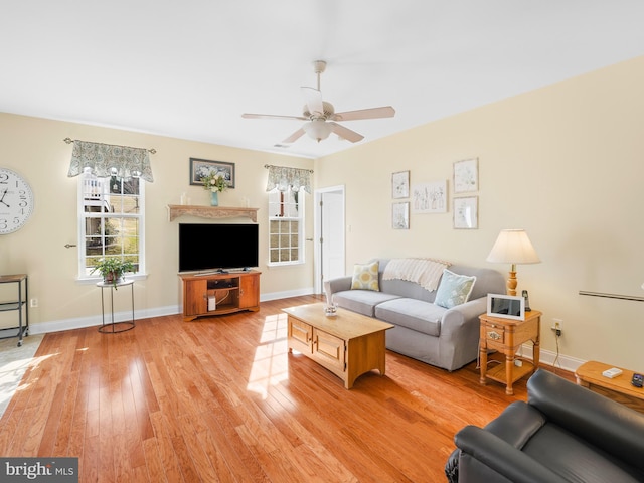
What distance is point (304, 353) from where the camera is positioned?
10.7ft

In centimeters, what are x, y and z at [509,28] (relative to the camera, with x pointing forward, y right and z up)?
(229, 132, 150)

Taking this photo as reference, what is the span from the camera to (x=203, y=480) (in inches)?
69.1

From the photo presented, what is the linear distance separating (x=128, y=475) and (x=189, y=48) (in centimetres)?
289

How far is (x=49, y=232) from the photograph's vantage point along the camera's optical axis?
412cm

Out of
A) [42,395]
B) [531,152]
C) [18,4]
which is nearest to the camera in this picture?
[18,4]

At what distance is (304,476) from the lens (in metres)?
1.78

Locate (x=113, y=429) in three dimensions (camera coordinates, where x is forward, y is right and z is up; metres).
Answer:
(2.19, -1.40, -1.26)

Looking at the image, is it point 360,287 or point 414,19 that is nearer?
point 414,19

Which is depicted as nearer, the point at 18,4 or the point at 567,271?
the point at 18,4

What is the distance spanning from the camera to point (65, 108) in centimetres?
377

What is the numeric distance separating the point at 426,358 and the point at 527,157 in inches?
89.4

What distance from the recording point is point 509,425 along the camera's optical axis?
1447 millimetres

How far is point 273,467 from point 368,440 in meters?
0.62

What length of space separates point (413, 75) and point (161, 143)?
369 centimetres

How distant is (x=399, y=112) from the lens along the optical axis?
3883 millimetres

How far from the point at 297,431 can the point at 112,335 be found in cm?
306

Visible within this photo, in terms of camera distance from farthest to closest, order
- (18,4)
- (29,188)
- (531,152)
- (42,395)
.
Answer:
(29,188) > (531,152) > (42,395) > (18,4)

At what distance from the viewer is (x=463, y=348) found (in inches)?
121

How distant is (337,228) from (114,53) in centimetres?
426

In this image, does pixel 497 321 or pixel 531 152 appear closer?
pixel 497 321

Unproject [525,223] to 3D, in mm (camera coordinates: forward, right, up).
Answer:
(3332, 2082, 180)

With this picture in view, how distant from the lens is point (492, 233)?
11.9 feet
